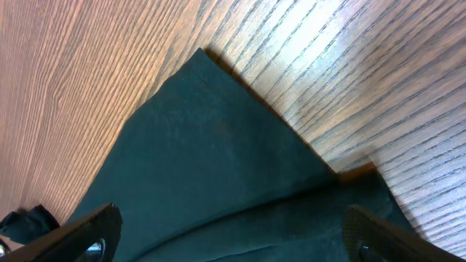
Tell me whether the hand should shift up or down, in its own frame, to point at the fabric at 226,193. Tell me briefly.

Go down.

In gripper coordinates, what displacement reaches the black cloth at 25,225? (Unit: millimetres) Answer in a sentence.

Move 314 mm to the left, 210 mm down and 189 mm forward.

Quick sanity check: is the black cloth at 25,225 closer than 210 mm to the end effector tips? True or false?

False.

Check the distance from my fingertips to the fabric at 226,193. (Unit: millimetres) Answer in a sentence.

Measured from the fingertips, the fabric at 226,193 is 107 mm away.

